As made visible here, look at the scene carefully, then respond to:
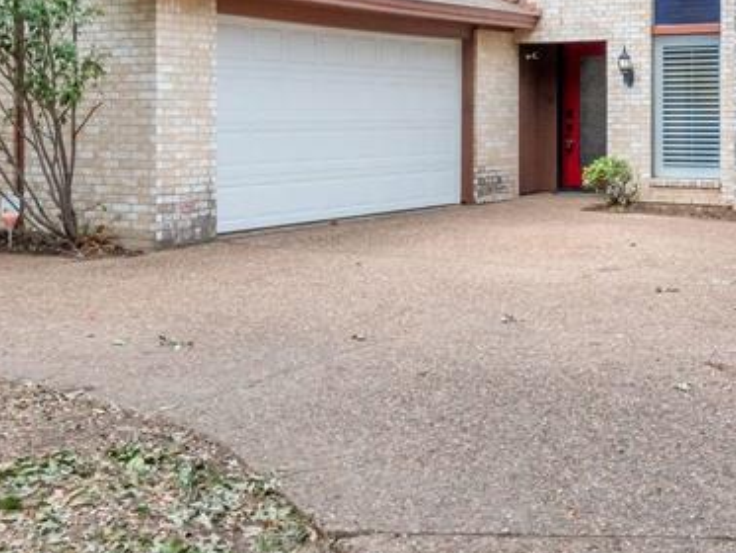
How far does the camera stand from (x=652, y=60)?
47.6 ft

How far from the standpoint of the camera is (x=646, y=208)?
1429 cm

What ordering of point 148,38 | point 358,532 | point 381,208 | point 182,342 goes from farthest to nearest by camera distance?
point 381,208
point 148,38
point 182,342
point 358,532

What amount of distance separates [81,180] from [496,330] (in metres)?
5.50

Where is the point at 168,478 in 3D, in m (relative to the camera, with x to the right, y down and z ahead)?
(-0.74, 0.74, 4.45)

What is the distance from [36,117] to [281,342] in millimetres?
5010

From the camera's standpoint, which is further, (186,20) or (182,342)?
(186,20)

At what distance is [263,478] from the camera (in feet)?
14.5

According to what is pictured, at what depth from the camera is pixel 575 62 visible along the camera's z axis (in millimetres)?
16066

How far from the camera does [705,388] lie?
18.3 ft

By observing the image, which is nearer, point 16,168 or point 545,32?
point 16,168

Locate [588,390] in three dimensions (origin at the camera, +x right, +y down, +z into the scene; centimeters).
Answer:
(107, 53, 555)

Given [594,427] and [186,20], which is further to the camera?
[186,20]

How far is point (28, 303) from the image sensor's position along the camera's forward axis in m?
8.19

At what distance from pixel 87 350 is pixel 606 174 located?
912 cm

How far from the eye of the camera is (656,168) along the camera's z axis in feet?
48.2

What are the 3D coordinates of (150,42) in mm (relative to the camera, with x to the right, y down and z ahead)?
(-1991, -2160, 10345)

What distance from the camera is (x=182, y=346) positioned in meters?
6.73

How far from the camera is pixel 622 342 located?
6627mm

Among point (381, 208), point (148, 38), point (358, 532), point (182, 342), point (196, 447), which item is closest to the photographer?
point (358, 532)

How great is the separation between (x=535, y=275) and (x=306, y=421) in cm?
436

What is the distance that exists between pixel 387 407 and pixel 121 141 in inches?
243

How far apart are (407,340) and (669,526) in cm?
305
